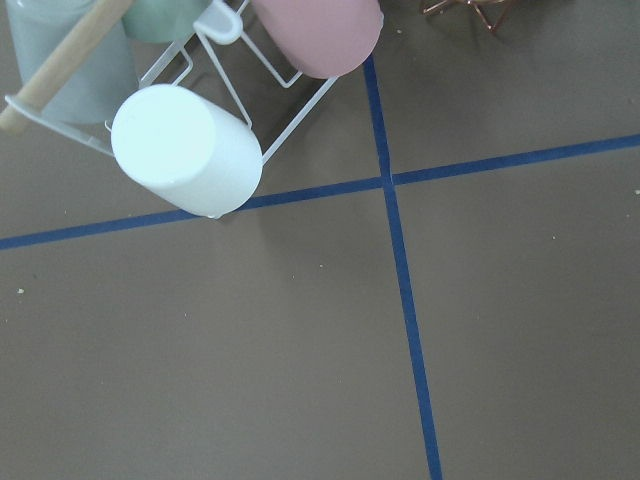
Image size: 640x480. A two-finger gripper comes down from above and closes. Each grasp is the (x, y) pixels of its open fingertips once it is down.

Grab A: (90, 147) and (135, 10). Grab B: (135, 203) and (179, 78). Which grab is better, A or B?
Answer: B

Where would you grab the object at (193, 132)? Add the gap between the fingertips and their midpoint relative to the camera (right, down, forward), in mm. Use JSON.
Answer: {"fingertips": [[155, 210], [224, 91]], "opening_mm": 80, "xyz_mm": [-76, -53, 271]}

